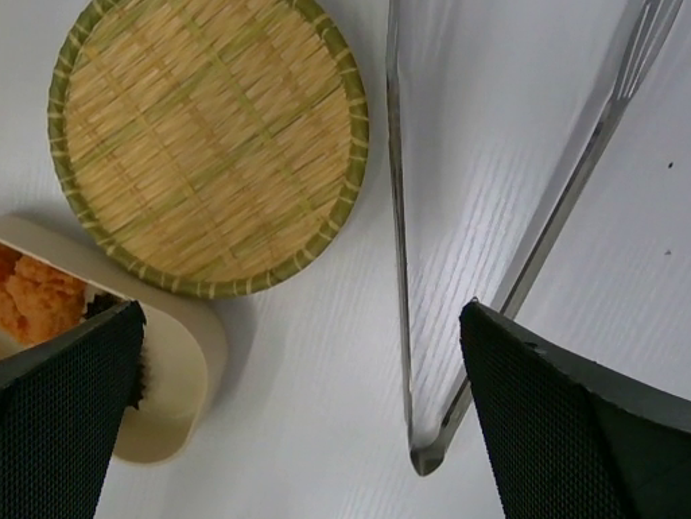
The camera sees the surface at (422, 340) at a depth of 30.8 cm.
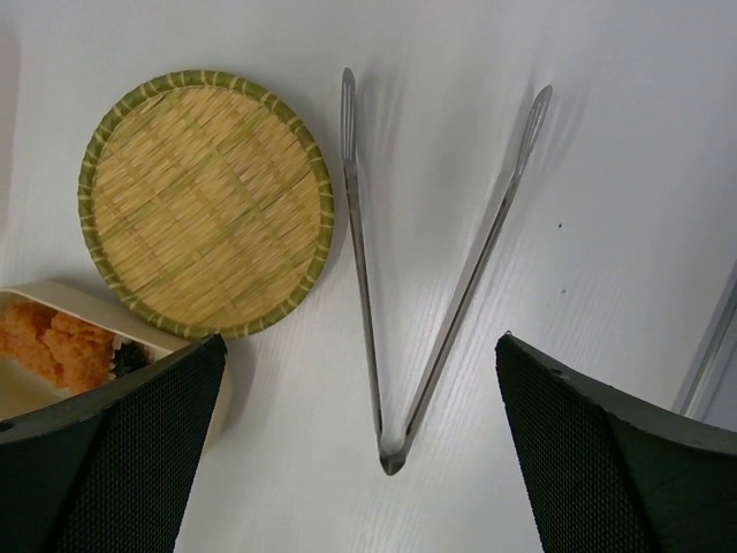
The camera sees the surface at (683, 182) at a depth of 28.7 cm.
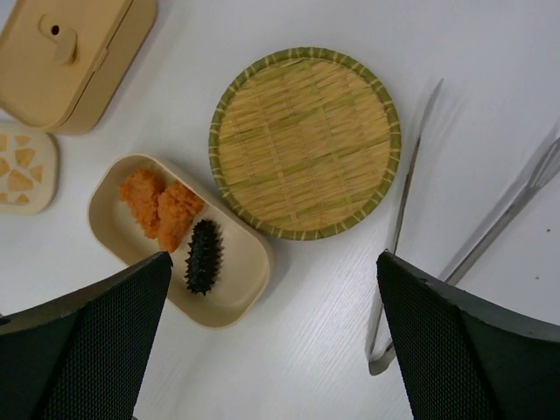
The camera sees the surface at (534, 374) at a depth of 5.9 cm.
